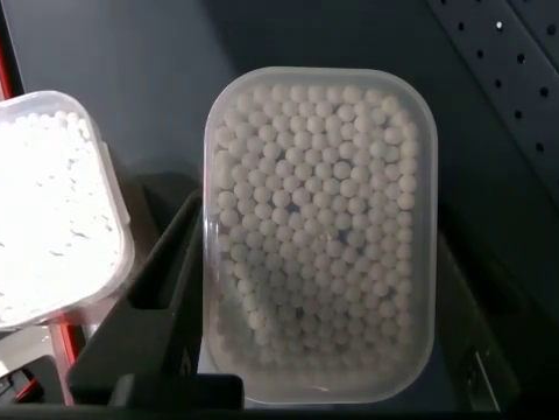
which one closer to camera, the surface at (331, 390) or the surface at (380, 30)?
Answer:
The surface at (331, 390).
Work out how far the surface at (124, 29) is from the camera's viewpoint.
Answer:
~27.5 cm.
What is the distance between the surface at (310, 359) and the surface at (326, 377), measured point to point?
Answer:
~0.6 cm.
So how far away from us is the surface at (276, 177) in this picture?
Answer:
~10.1 cm.
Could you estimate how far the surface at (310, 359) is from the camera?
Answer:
~10.0 cm.
